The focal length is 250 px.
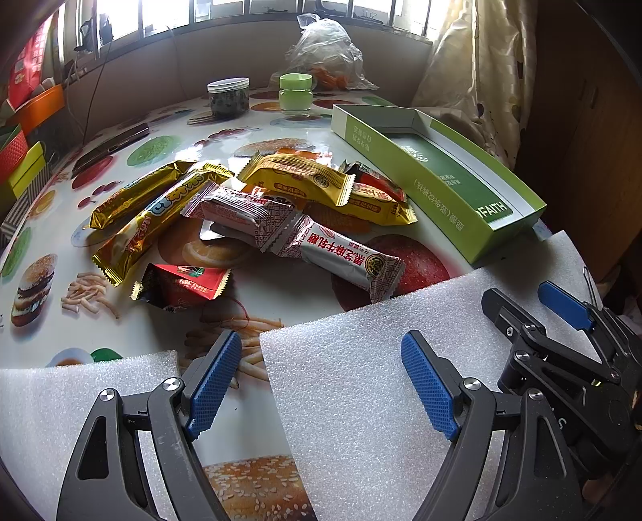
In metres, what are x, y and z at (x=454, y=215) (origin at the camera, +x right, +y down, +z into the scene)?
(0.102, -0.040, 0.164)

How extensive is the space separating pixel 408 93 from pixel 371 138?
648 mm

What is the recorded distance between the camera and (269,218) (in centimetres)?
14.1

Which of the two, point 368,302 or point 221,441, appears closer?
point 221,441

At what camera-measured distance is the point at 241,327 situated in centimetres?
12.6

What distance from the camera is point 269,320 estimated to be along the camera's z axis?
13.0cm

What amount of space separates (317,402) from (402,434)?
0.043 metres

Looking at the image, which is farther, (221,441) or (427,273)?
(427,273)

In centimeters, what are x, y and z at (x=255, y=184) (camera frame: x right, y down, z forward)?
(-4.6, -6.1, 16.7)

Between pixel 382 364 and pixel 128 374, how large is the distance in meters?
0.136

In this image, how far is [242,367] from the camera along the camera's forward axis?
112mm

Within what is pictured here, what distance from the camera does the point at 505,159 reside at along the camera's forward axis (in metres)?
0.498

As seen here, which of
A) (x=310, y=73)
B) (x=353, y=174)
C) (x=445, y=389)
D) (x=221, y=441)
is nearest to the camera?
(x=445, y=389)

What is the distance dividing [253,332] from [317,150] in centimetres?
20.9

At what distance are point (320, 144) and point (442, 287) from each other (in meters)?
0.209

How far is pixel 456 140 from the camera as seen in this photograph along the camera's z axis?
0.863ft

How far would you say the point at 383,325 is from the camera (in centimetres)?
12.5

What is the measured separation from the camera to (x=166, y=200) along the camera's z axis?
15.0cm

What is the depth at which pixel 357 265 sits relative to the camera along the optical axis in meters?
0.133

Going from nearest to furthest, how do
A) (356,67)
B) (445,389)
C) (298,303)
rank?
(445,389)
(298,303)
(356,67)

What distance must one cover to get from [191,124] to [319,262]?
356 mm

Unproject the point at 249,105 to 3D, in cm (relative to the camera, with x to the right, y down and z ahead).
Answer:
(-12.7, -30.1, 36.8)

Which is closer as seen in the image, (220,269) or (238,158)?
(220,269)
